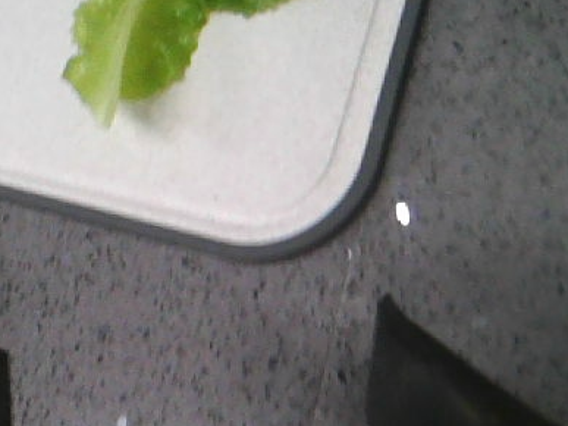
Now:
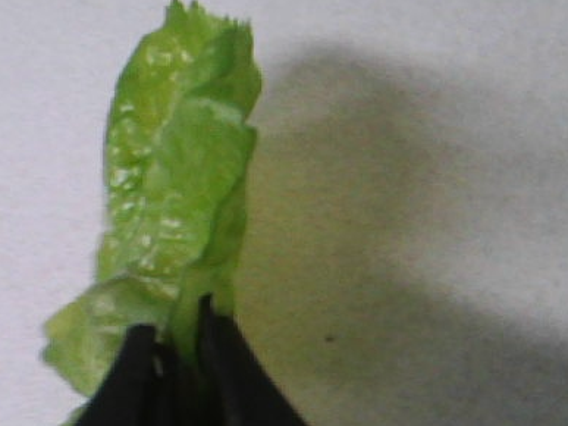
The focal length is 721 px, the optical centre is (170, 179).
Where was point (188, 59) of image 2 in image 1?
out of view
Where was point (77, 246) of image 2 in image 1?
out of view
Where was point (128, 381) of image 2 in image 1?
on the gripper
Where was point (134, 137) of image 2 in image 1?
out of view
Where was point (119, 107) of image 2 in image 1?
out of view
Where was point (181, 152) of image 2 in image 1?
out of view
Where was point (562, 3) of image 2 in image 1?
out of view
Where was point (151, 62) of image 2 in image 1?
out of view
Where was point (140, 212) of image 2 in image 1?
out of view
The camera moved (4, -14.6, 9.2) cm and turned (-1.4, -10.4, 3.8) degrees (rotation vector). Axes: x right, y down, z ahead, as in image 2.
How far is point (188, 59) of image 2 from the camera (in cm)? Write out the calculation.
In image 1: out of view, so can't triangulate
Depth ~ 14.5 cm
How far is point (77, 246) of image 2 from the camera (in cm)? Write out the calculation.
In image 1: out of view, so can't triangulate
Depth ~ 22.5 cm
